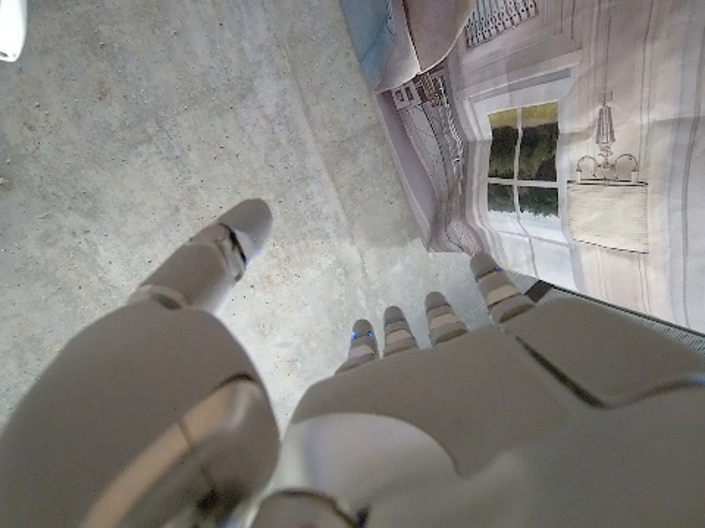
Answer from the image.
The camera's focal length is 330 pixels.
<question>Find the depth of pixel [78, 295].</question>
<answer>~0.739 metres</answer>
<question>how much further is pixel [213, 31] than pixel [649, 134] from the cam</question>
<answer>~0.317 metres</answer>
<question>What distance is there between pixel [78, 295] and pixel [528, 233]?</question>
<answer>~1.017 metres</answer>
